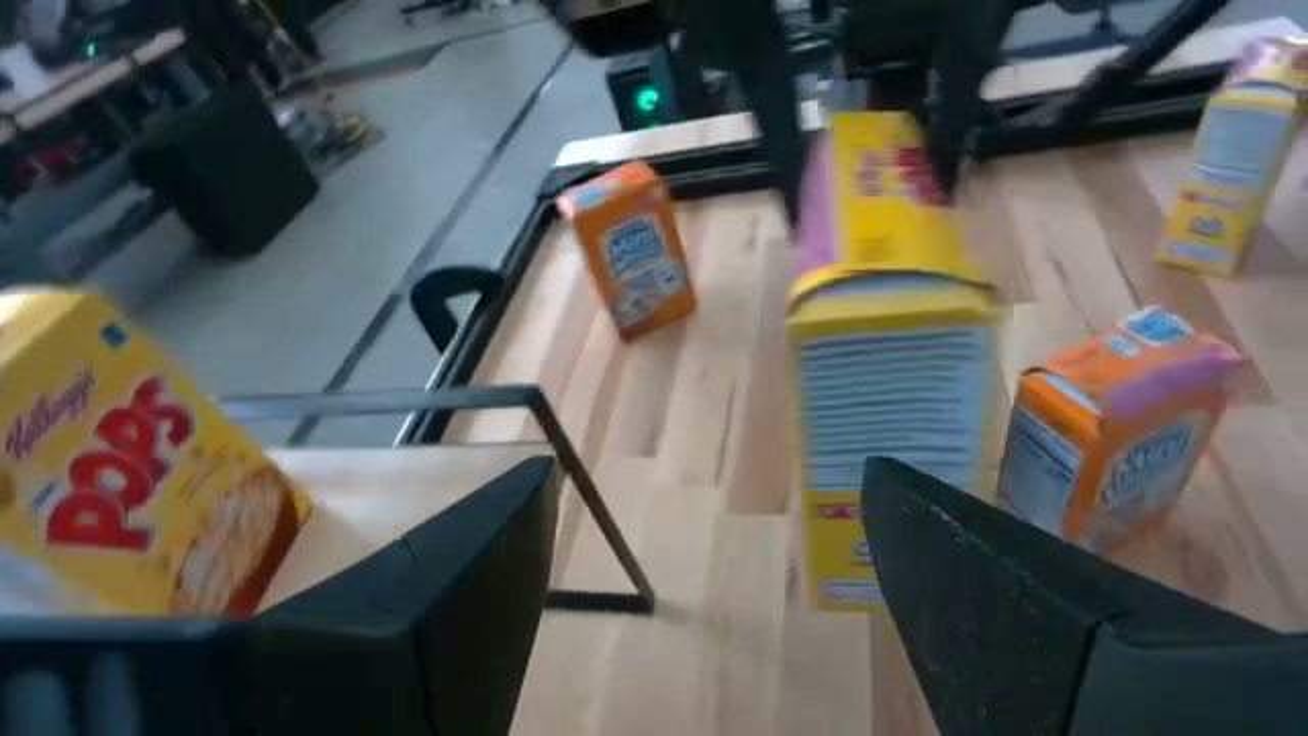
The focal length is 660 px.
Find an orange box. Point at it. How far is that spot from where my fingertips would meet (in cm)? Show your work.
Where the fingertips would meet: pixel (719, 489), depth ≈ 11.0 cm
Orange box: pixel (620, 213), depth ≈ 48.4 cm
Forward = object depth - fingertip depth = 48.4 - 11.0 = 37.4 cm
Right of the fingertips ≈ -3.8 cm
Down from the fingertips ≈ -13.6 cm
Straight-line distance = sqrt(forward^2 + right^2 + down^2) = sqrt(37.4^2 + (-3.8)^2 + (-13.6)^2) = 40.0 cm
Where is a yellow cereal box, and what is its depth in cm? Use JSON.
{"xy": [1251, 123], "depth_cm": 37.1}
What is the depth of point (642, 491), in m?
0.438
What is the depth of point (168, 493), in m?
0.228
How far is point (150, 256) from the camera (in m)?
3.339
